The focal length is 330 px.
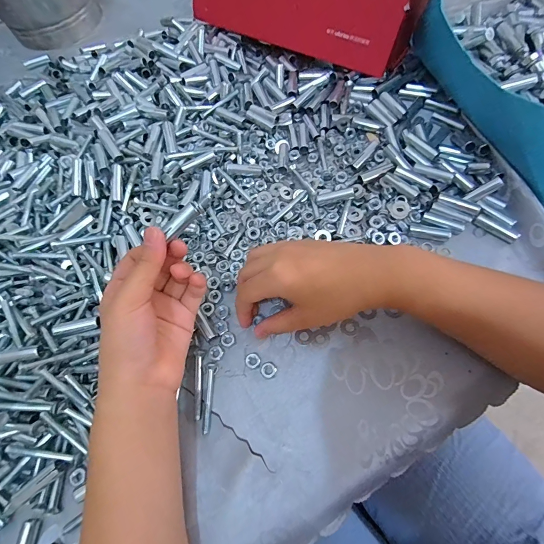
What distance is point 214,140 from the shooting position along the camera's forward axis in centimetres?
38.6

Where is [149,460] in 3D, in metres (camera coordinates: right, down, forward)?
(-0.079, 0.123, 0.217)

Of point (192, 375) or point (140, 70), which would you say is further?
point (140, 70)

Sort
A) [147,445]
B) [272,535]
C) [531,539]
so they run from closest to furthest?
[147,445] → [272,535] → [531,539]

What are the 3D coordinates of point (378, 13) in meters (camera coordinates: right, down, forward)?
(0.120, -0.292, 0.376)

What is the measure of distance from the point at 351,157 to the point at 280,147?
8.2 centimetres

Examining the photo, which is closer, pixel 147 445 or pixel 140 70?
pixel 147 445

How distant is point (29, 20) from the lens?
513 millimetres

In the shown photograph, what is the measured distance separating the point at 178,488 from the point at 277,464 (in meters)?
0.075

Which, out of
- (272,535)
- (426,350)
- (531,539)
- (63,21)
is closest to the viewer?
(272,535)

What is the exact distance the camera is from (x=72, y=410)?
27.9 centimetres

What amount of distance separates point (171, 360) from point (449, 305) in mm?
201

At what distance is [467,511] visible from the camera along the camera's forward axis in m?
0.375

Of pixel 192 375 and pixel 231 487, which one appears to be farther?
pixel 192 375

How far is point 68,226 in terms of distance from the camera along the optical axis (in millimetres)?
344

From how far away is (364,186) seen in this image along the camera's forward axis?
1.152ft

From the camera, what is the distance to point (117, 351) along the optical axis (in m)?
0.216

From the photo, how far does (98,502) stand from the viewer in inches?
8.04

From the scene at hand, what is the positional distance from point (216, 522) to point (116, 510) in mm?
82

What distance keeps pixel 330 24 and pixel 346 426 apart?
446 millimetres

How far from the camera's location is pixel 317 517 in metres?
0.250

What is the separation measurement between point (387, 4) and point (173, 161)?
29.2 cm

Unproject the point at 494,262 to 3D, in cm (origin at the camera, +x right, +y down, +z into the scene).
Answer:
(21.4, -0.9, 32.1)
